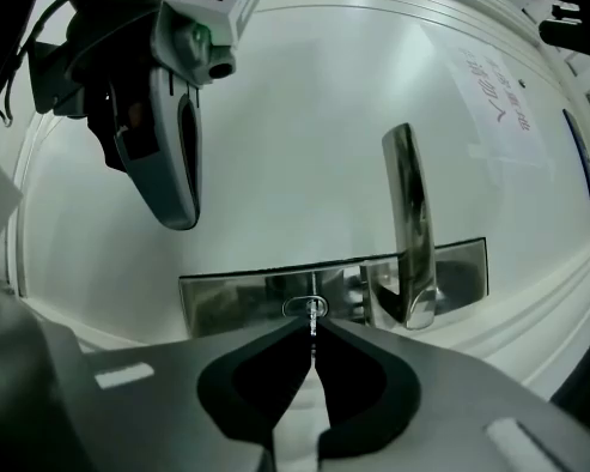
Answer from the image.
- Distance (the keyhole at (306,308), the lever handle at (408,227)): 10.2 centimetres
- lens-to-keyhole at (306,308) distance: 14.5 centimetres
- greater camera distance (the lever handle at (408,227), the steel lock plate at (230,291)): The steel lock plate
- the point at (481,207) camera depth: 14.0 centimetres
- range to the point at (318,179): 16.4 centimetres
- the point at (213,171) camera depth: 17.7 centimetres
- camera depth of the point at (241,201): 17.1 centimetres
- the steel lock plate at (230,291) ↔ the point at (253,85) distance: 22.7 centimetres
